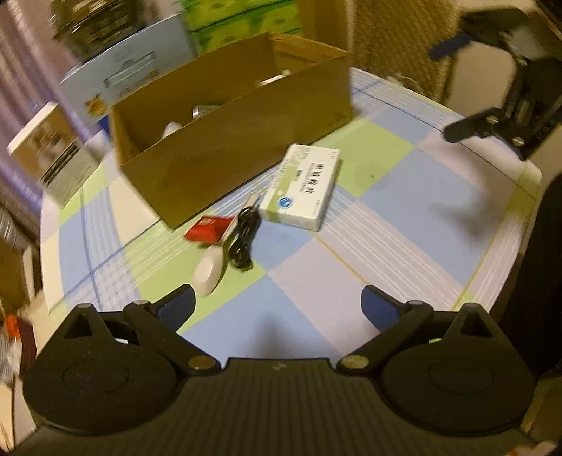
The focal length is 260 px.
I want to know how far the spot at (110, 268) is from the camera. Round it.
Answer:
roughly 33 cm
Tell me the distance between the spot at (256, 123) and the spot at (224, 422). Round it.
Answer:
roughly 31 cm
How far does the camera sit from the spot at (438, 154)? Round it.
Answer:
roughly 34 cm
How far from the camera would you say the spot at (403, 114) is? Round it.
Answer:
roughly 41 cm
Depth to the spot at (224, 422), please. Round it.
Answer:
roughly 4 cm
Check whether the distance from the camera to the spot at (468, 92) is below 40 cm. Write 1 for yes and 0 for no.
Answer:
0
